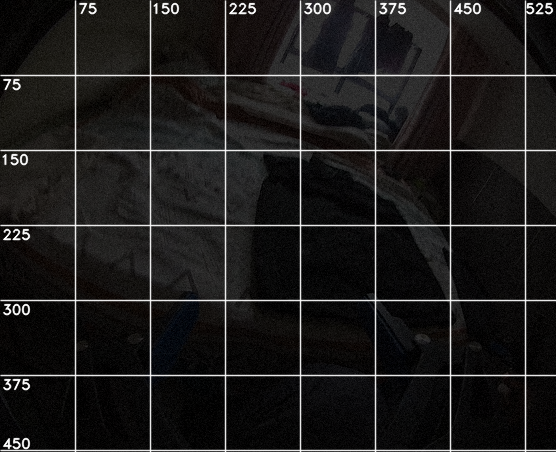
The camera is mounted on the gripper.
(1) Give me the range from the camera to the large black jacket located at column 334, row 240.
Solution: I'd estimate 389 mm.
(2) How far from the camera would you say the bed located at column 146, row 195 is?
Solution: About 313 mm.
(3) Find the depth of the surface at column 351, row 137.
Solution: About 1117 mm from the camera.
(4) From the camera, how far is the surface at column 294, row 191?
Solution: Close to 504 mm.
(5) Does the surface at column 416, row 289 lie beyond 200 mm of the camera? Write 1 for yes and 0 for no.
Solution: 1
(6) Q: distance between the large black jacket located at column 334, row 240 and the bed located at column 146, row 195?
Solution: The distance is about 345 mm.
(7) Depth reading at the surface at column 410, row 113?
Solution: Maybe 1485 mm.
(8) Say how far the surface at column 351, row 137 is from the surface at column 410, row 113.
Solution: Just about 1070 mm.
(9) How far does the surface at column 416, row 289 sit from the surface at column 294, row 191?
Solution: I'd say 356 mm.
